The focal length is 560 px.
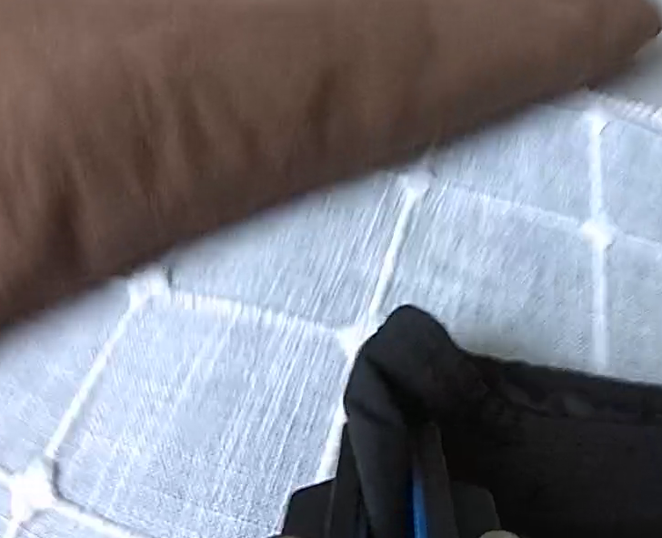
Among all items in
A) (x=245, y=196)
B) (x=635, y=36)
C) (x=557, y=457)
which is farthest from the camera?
(x=635, y=36)

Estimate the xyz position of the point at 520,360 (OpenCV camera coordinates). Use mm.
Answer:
(50, 24, 142)

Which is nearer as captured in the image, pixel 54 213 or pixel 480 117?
pixel 54 213

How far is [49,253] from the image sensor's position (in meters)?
0.148

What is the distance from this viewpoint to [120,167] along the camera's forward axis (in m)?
0.155

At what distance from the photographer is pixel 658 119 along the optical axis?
22.7 centimetres

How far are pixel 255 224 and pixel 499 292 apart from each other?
0.256ft

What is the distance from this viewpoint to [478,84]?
0.198 m

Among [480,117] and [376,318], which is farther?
[480,117]

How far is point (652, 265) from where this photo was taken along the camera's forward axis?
0.547 feet

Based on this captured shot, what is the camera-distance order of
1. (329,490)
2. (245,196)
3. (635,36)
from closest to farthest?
(329,490) → (245,196) → (635,36)

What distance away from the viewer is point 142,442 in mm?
127

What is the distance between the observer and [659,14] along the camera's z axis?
0.803 ft

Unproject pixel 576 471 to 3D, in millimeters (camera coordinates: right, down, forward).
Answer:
(58, 48, 119)

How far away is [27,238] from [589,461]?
0.530 feet

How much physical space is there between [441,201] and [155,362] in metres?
0.104

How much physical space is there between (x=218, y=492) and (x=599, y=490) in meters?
0.089

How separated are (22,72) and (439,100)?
15.1 centimetres

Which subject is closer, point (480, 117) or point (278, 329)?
point (278, 329)

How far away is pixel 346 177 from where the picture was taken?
0.192m

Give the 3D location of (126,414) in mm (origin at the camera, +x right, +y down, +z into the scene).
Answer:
(-52, 36, 132)

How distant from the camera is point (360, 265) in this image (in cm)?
16.5
